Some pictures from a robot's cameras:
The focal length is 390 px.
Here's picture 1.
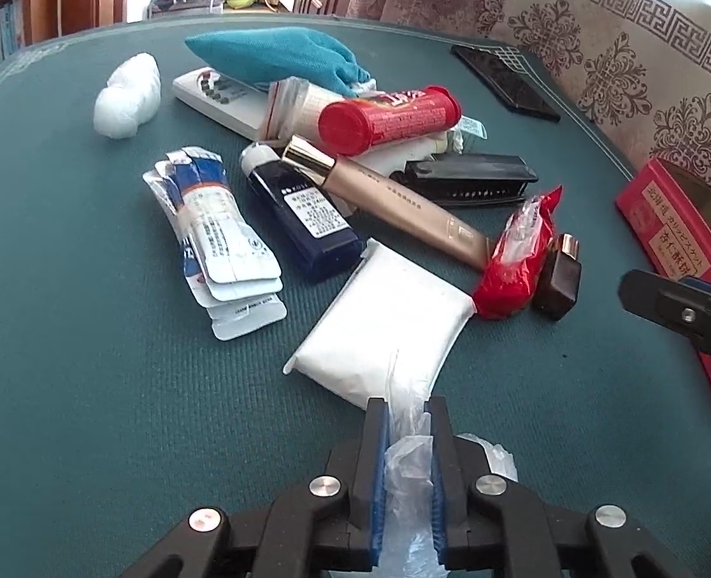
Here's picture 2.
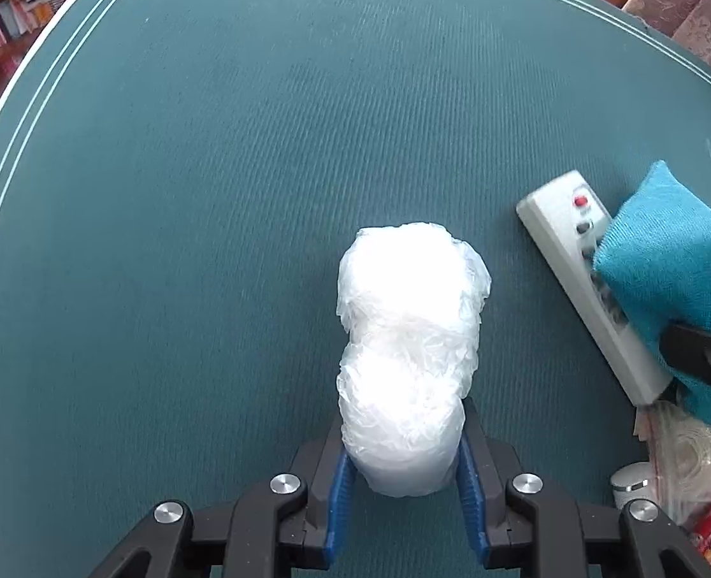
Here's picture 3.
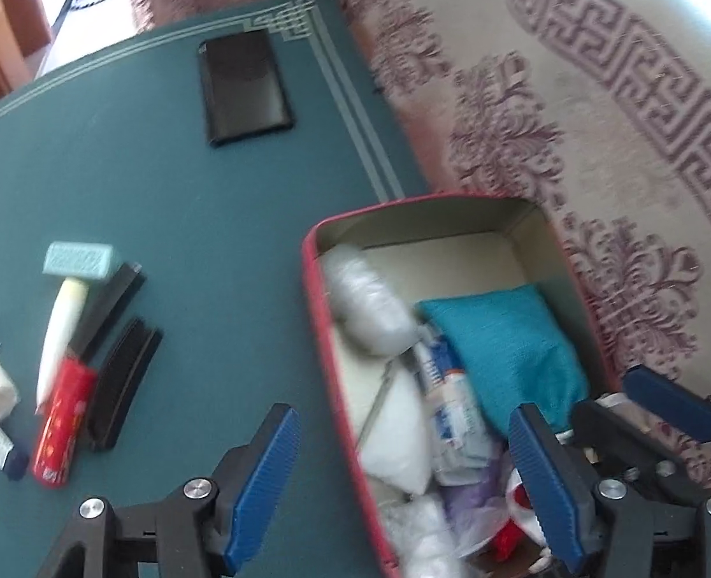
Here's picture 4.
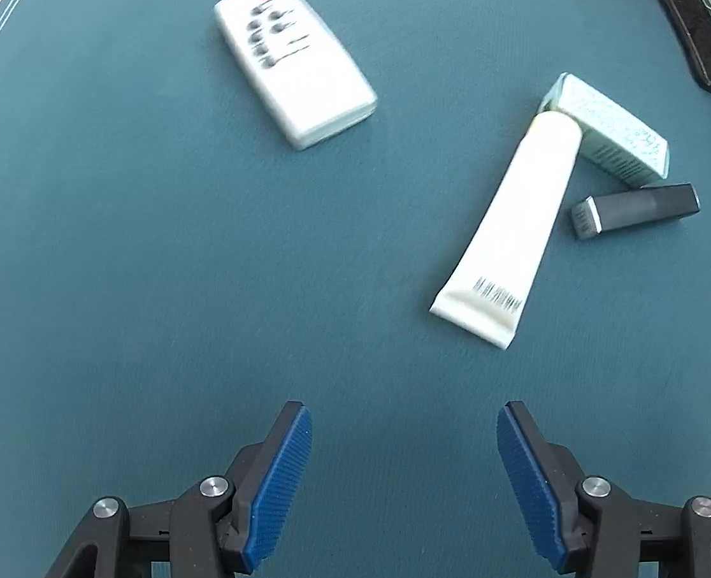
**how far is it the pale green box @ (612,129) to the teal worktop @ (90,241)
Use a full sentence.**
Measured point to point, the pale green box @ (612,129) and the teal worktop @ (90,241) are 24.8cm apart.

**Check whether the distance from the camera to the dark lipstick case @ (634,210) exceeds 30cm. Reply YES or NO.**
NO

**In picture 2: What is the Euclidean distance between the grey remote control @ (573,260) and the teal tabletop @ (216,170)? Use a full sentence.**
The actual distance between the grey remote control @ (573,260) and the teal tabletop @ (216,170) is close to 14.8cm.

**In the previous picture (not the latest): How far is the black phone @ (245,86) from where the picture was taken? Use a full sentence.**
From where the picture was taken, the black phone @ (245,86) is about 32.7cm away.

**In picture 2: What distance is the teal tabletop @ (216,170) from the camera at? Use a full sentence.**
The range from the camera to the teal tabletop @ (216,170) is 15.0cm.

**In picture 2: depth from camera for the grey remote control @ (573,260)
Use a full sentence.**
In camera coordinates, the grey remote control @ (573,260) has a depth of 14.0cm.

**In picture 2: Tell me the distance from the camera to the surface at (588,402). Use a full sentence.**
The z-distance from the camera to the surface at (588,402) is 13.6cm.

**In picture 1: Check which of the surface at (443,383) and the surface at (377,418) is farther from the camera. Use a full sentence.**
From the camera's viewpoint, the farther of the surface at (443,383) and the surface at (377,418) is the surface at (443,383).

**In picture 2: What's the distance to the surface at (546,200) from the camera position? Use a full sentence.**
From the lens, the surface at (546,200) is about 14.3cm away.

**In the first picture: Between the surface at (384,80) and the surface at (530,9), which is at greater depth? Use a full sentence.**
Comparing the surface at (530,9) and the surface at (384,80), the more distant object is the surface at (530,9).

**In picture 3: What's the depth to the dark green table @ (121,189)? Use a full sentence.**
The dark green table @ (121,189) appears at a camera distance of 28.9cm.

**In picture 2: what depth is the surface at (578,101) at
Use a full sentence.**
The distance from the camera to the surface at (578,101) is 18.0cm.

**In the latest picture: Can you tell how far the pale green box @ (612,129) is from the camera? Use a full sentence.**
From the lens, the pale green box @ (612,129) is about 14.2cm away.

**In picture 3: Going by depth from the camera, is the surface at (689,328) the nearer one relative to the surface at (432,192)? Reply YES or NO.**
YES

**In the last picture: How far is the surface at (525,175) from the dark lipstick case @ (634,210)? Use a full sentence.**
The Euclidean distance from the surface at (525,175) to the dark lipstick case @ (634,210) measures 5.9cm.

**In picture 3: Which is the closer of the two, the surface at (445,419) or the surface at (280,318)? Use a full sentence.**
Comparing how far the surface at (445,419) and the surface at (280,318) are from the camera, the nearer is the surface at (445,419).

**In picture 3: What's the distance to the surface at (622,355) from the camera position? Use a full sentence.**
The surface at (622,355) appears at a camera distance of 21.7cm.

